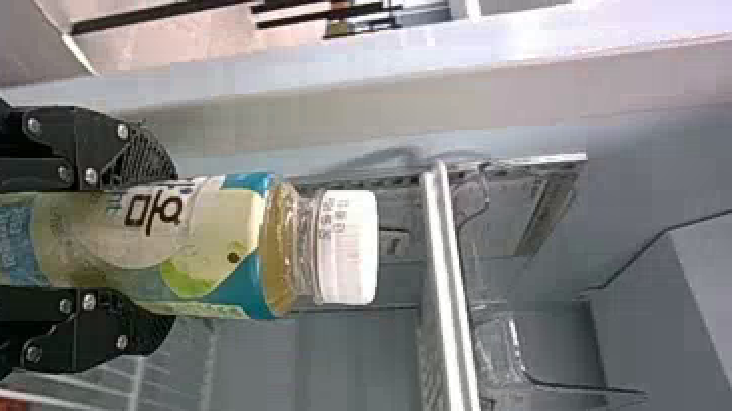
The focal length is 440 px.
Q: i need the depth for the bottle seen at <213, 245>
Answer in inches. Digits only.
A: 5.2
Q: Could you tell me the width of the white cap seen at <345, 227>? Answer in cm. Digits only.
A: 2.0
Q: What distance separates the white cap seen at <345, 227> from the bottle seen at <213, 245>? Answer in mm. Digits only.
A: 41
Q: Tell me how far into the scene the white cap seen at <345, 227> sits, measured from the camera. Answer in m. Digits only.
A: 0.136
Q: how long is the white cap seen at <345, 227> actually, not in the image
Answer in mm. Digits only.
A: 37
